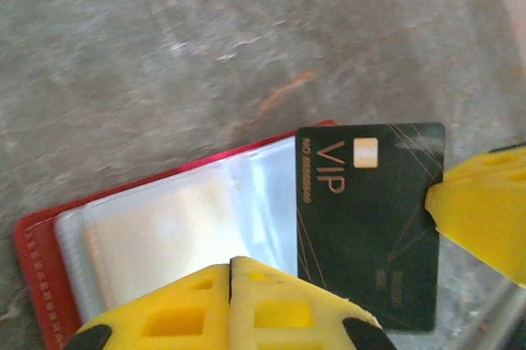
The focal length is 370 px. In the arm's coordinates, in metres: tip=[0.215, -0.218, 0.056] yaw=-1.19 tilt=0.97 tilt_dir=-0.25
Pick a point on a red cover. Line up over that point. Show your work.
Red cover: at (40, 257)
Going straight down, the gripper lands at: (165, 271)
Offset right in the image ≈ -0.037 m
Offset up in the image ≈ 0.005 m
Image right, in the arm's axes = (cos(yaw), sin(yaw)) = (cos(-1.19), sin(-1.19)) = (0.372, -0.928)
Image up, in the arm's axes = (-sin(yaw), cos(yaw)) = (0.928, 0.372)
Move = offset right × image right + offset up × image up = -0.037 × (0.372, -0.928) + 0.005 × (0.928, 0.372) = (-0.009, 0.036) m
New position = tip + move = (0.215, -0.218) + (-0.009, 0.036) = (0.206, -0.182) m
Length of the move = √((-0.009)² + 0.036²) = 0.037 m
Lined up to begin with (within 0.02 m)? 0.037 ≥ 0.02, so no
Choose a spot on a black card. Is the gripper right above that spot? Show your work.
Black card: at (366, 230)
Going straight down, the gripper lands at: (165, 271)
Offset right in the image ≈ 0.066 m
Offset up in the image ≈ 0.014 m
Image right, in the arm's axes = (cos(yaw), sin(yaw)) = (cos(-1.19), sin(-1.19)) = (0.372, -0.928)
Image up, in the arm's axes = (-sin(yaw), cos(yaw)) = (0.928, 0.372)
Move = offset right × image right + offset up × image up = 0.066 × (0.372, -0.928) + 0.014 × (0.928, 0.372) = (0.038, -0.056) m
New position = tip + move = (0.215, -0.218) + (0.038, -0.056) = (0.253, -0.274) m
Length of the move = √(0.038² + (-0.056)²) = 0.068 m
Lined up (within 0.02 m)? 0.068 ≥ 0.02, so no
